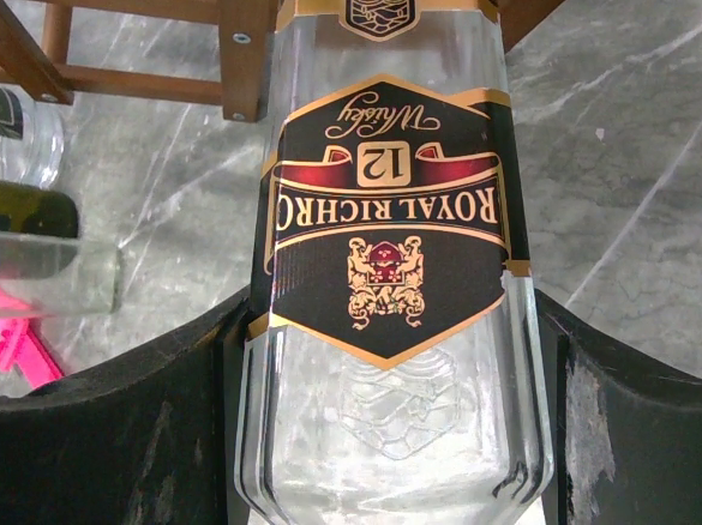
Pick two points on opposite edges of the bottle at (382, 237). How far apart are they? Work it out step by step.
Real size ≈ 6.1 cm
Edges: (256, 237), (526, 237)
Size in the image = 526 - 256 = 270 px
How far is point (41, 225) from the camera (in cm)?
39.3
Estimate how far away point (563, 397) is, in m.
0.11
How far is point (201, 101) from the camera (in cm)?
31.1
